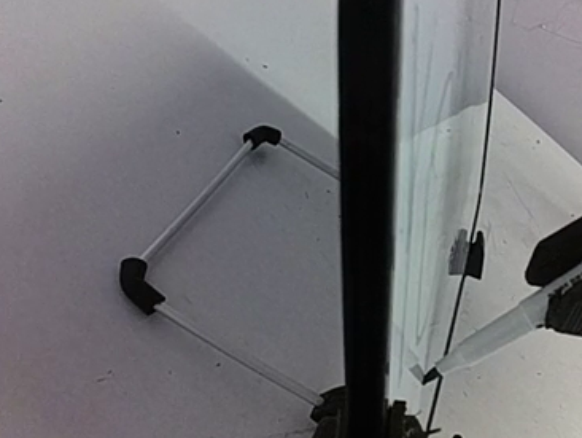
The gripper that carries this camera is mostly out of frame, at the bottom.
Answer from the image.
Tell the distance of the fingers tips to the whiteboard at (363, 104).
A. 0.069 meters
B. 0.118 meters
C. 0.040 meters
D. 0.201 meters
A.

